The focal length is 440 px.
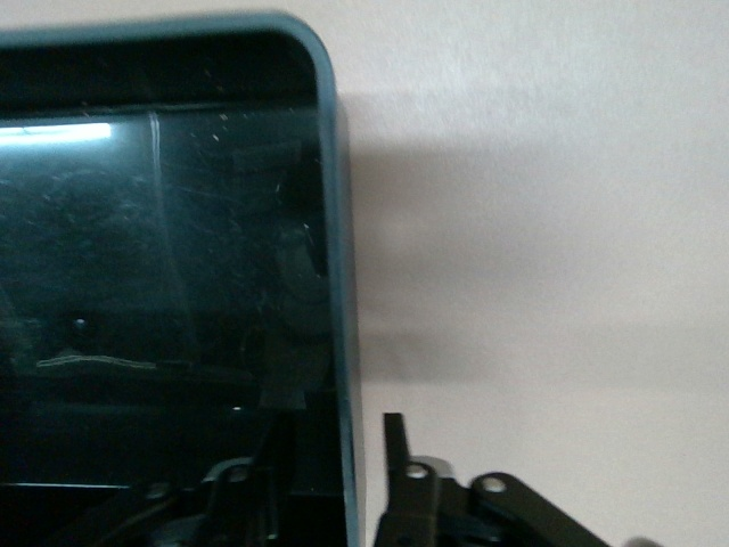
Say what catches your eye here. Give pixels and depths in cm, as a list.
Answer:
- box (330, 171): 11.1 cm

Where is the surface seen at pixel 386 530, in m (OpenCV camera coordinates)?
(0.004, 0.051, 0.087)

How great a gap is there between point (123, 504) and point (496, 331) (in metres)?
0.177

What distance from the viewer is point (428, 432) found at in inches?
9.81

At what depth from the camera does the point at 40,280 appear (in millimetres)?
226

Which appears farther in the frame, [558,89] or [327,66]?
[558,89]

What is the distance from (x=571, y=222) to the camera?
0.207m

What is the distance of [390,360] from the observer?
0.237 metres

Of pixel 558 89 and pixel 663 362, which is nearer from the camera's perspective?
pixel 558 89

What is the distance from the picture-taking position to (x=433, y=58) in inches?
7.54

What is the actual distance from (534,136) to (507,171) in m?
0.019

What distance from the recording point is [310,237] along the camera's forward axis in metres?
0.209

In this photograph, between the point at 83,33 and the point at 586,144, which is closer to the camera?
the point at 83,33

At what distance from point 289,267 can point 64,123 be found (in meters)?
0.121

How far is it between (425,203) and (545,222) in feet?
0.188

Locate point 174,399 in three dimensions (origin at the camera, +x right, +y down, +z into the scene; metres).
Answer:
(-0.106, 0.068, 0.240)

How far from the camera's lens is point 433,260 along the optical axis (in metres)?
0.218

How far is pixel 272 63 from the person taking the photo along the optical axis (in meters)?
0.129
